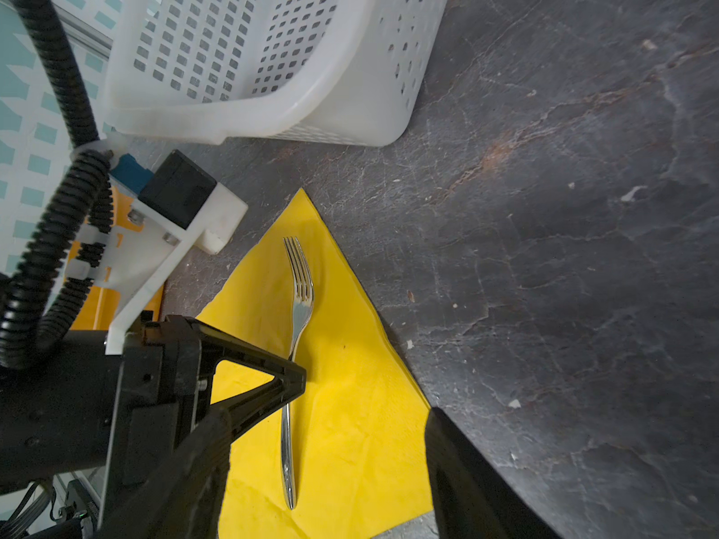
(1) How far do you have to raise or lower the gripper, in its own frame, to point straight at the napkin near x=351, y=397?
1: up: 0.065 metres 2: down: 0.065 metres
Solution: 2: down: 0.065 metres
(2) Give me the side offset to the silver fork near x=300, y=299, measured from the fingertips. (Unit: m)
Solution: left: 0.017 metres
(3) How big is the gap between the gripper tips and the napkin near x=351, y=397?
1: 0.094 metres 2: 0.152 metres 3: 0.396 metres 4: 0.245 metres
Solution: 1: 0.094 metres
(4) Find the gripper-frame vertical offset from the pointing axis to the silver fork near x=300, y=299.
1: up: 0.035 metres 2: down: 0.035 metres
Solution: 2: down: 0.035 metres
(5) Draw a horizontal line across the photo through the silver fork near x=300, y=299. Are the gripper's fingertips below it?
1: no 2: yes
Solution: 2: yes
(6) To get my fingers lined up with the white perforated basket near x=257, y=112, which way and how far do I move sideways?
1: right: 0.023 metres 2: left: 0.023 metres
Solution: 2: left: 0.023 metres
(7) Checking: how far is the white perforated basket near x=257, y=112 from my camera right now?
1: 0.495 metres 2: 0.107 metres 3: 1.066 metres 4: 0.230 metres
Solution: 2: 0.107 metres
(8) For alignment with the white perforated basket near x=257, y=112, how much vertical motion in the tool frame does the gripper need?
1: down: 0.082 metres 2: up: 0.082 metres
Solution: 2: up: 0.082 metres
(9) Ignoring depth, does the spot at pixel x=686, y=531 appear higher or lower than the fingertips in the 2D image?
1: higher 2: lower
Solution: 2: lower
